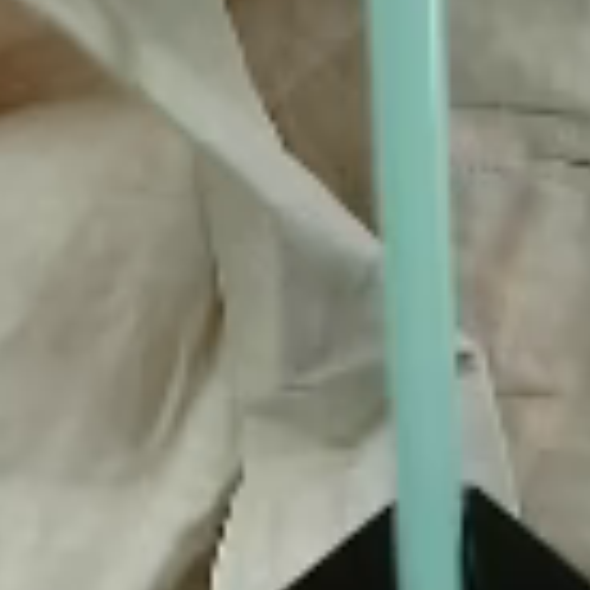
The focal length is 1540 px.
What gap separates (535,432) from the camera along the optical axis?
349 mm

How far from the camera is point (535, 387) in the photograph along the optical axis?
0.354 meters

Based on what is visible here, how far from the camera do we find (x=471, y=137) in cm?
37.3

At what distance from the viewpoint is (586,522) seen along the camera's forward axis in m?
0.342

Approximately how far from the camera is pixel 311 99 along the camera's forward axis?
1.157ft

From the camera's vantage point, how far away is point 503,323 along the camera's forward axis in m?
0.360

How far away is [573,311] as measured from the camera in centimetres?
36.1

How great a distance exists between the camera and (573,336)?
35.9 centimetres

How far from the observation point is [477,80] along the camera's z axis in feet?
1.222
